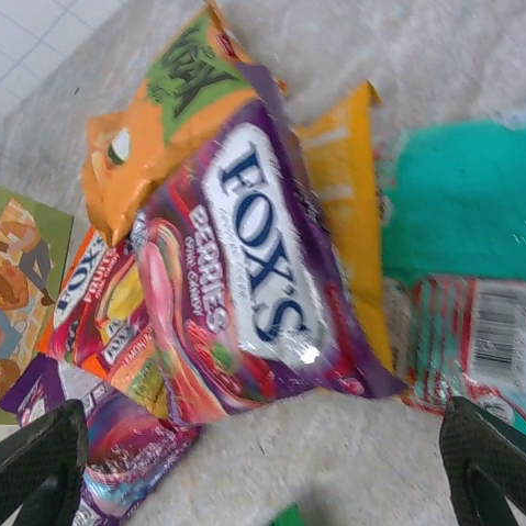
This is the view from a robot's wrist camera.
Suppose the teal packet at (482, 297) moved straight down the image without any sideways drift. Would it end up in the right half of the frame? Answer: yes
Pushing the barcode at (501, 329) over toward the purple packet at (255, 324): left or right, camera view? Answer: left
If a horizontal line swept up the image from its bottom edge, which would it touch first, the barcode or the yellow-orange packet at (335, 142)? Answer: the barcode
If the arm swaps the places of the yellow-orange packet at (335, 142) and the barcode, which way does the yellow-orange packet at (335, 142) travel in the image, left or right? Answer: right
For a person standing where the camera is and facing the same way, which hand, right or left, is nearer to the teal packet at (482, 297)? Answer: right
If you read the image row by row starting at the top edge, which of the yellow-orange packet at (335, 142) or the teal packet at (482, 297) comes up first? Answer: the yellow-orange packet
